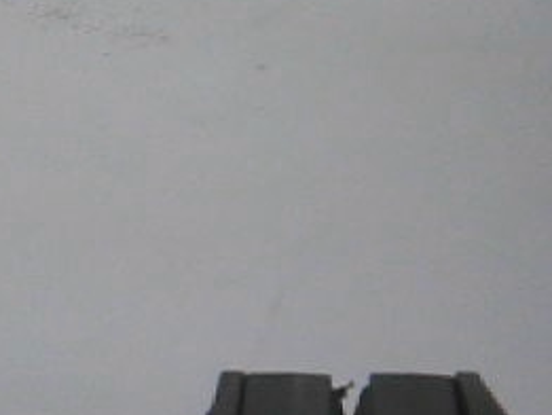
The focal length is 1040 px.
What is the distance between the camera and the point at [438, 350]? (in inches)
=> about 57.1 in
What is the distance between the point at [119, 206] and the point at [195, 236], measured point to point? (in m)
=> about 0.154 m
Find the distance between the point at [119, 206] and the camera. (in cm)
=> about 174.8 cm
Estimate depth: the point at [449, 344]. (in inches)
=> about 57.6 in
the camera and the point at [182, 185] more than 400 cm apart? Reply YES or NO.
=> NO
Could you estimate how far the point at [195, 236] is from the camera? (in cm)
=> about 168.0 cm
